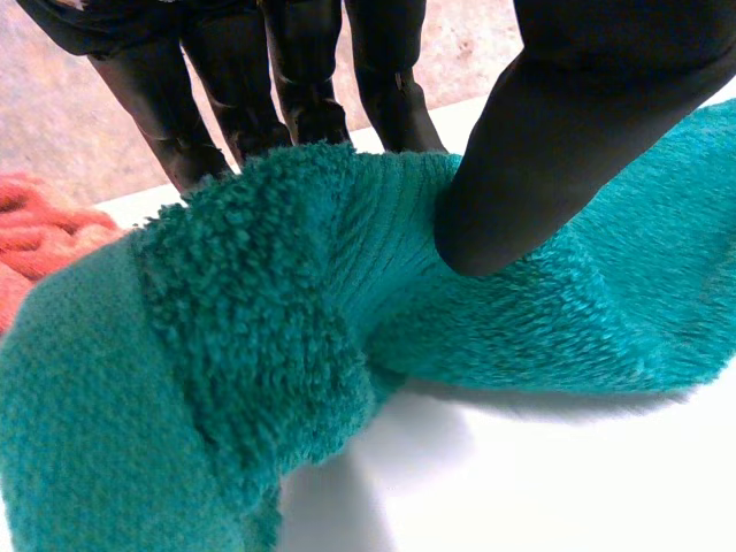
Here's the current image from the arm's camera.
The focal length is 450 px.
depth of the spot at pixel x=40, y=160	511 mm
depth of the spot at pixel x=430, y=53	659 mm
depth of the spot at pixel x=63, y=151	516 mm
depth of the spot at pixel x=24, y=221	272 mm
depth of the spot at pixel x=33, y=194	287 mm
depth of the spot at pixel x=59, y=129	504 mm
